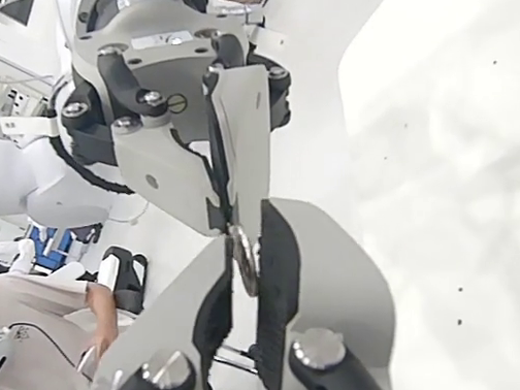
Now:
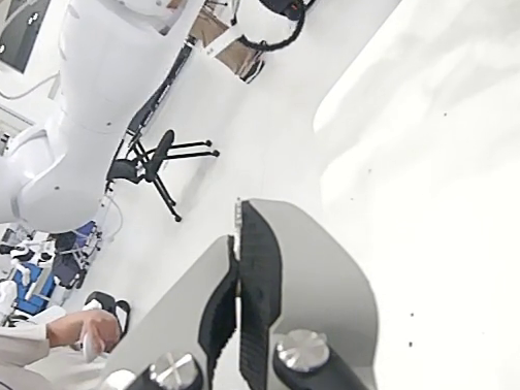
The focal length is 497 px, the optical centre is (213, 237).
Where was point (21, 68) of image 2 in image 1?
[23, 20]
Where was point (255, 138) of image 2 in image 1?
hidden
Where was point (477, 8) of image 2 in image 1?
out of view
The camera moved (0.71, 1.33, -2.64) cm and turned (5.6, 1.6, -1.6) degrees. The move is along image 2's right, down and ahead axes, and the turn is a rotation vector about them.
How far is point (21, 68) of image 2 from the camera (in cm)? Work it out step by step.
In image 1: (23, 20)
Lens distortion: small
With the camera's turn undone = (23, 20) rotated by (-5.6, -1.6, 1.6) degrees = (20, 68)
Parallax in x = 20 - 21 = -1 px, too small to triangulate
Depth ≈ 507.4 cm
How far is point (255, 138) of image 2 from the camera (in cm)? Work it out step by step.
In image 1: hidden, so can't triangulate
Depth ≈ 328.4 cm
